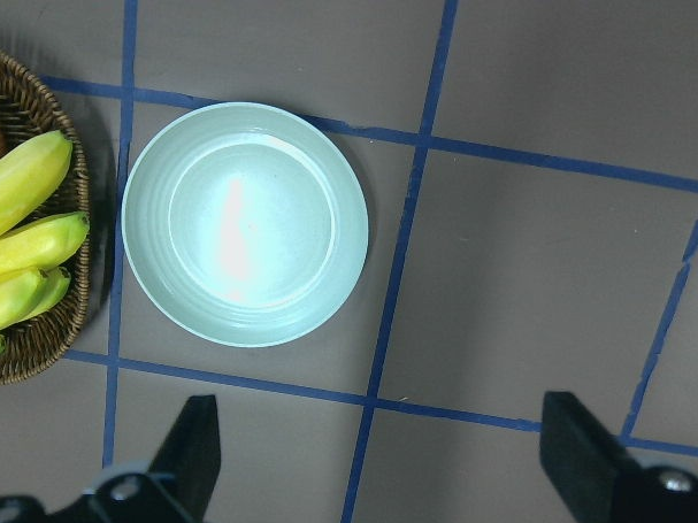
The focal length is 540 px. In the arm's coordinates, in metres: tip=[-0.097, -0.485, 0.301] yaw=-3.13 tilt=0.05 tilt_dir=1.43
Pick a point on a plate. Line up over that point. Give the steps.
Plate: at (245, 223)
Going straight down, the gripper lands at: (364, 234)
Error right in the image ≈ -0.098 m
Error up in the image ≈ 0.007 m
Image right, in the arm's axes = (cos(yaw), sin(yaw)) = (cos(-3.13), sin(-3.13)) = (-1.000, -0.012)
Image up, in the arm's axes = (-sin(yaw), cos(yaw)) = (0.012, -1.000)
Move = error right × image right + error up × image up = -0.098 × (-1.000, -0.012) + 0.007 × (0.012, -1.000) = (0.098, -0.006) m
Goal = tip + move = (-0.097, -0.485) + (0.098, -0.006) = (0.001, -0.491) m
Length of the move = √(0.098² + (-0.006)²) = 0.098 m
Lined up before moving (within 0.02 m)? 0.098 ≥ 0.02, so no
